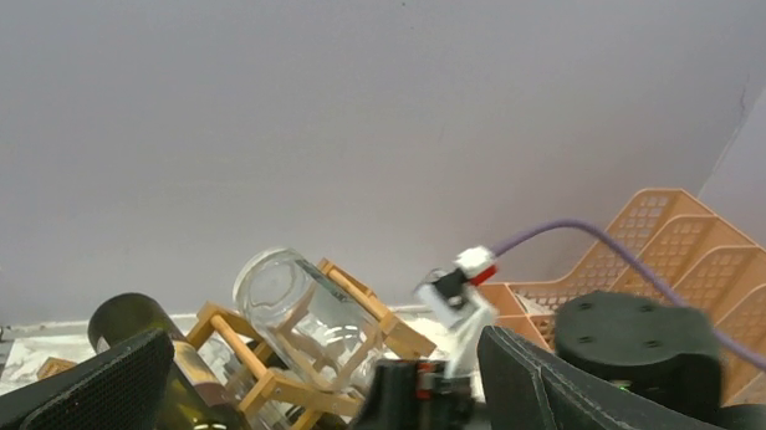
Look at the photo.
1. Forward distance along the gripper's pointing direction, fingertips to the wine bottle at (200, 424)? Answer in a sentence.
Along where the gripper points, the separation between its tips and the wine bottle at (200, 424) is 95mm.
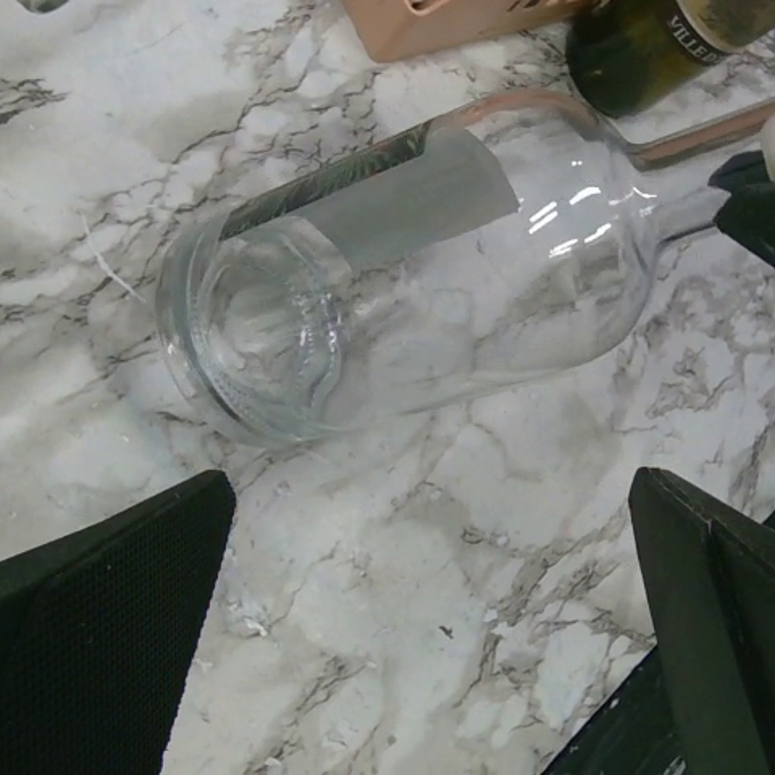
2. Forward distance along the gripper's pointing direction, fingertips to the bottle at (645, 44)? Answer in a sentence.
Along where the gripper points, the separation between its tips and the bottle at (645, 44) is 324mm.
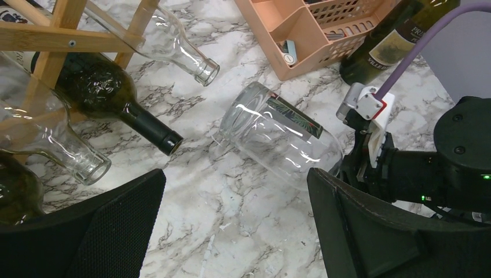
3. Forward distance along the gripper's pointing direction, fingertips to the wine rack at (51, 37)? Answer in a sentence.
Along where the gripper points, the separation between its tips and the wine rack at (51, 37) is 127mm.
